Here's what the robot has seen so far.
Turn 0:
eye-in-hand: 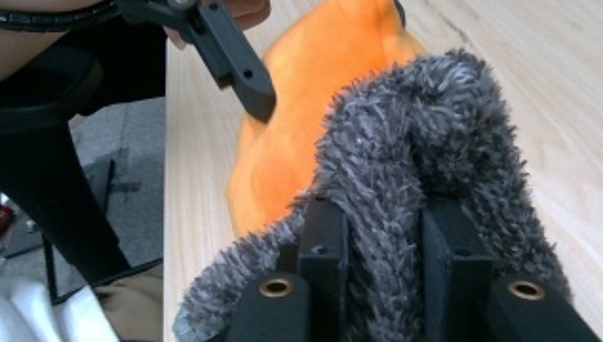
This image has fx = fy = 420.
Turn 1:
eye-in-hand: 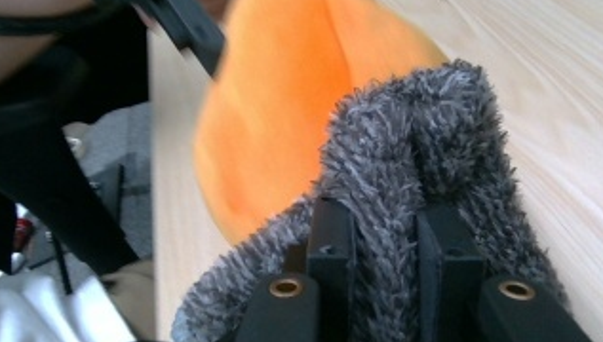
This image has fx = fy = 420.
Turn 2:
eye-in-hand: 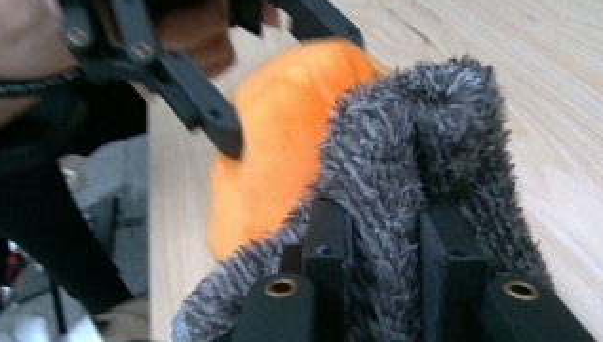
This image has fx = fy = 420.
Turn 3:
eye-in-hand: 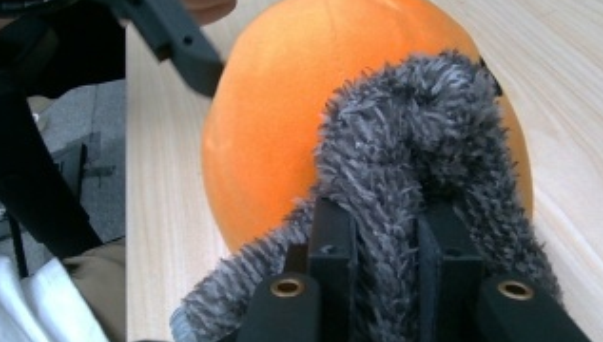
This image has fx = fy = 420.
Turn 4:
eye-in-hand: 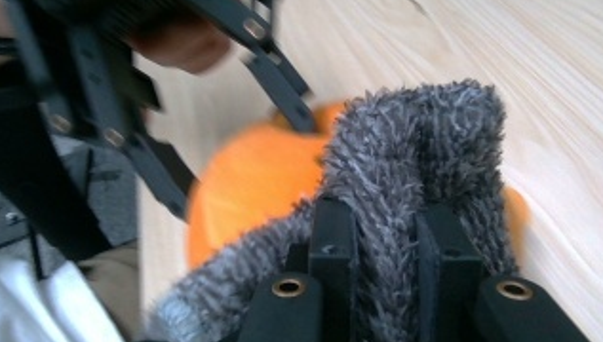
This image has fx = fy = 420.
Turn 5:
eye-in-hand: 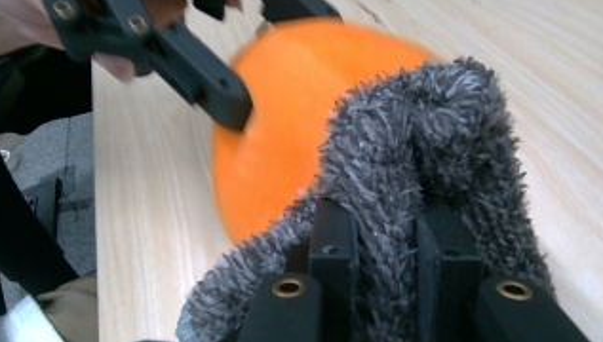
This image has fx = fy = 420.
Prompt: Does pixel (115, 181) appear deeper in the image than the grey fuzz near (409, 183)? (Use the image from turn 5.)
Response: Yes

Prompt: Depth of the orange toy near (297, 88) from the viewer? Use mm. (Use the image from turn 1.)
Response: 137 millimetres

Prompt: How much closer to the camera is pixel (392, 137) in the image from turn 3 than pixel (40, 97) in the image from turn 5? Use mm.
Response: 1219 millimetres

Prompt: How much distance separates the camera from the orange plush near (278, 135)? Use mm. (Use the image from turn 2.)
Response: 118 millimetres

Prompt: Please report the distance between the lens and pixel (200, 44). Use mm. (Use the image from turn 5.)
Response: 148 millimetres

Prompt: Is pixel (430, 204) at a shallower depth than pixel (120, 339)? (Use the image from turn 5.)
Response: Yes

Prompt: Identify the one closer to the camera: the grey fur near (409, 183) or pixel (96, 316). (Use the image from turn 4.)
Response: The grey fur near (409, 183)

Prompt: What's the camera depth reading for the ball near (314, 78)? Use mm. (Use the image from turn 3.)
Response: 117 millimetres

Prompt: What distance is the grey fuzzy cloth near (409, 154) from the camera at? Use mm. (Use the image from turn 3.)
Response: 88 millimetres

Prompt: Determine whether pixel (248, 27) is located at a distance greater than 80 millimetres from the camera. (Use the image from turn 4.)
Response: Yes

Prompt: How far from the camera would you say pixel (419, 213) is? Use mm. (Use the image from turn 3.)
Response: 85 millimetres

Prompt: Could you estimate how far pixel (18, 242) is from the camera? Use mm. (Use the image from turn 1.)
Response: 1371 millimetres

